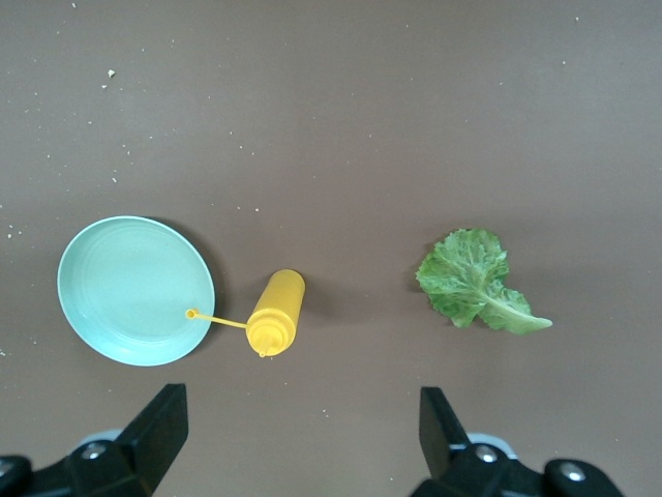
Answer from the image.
Prompt: How far away from the viewer does point (57, 307) sit in cm?
Response: Roughly 53.3 cm from the viewpoint.

Prompt: Point (609, 111) and point (560, 93): distance in cm?
Response: It comes to 6.3 cm.

Prompt: please estimate depth for point (335, 288)
In cm, please.
Response: Roughly 51.8 cm.

Prompt: farther from camera: point (529, 24) or point (39, 362)?
Response: Point (39, 362) is further.

Prompt: Give me the range from the camera to point (338, 186). In cm, please.
Response: It's 48.8 cm away.

Prompt: Compute the depth of point (609, 111) in camera coordinates. In cm, please.
Response: It's 46.1 cm away.

Prompt: Find the depth of point (560, 93). In cm, please.
Response: 45.8 cm.

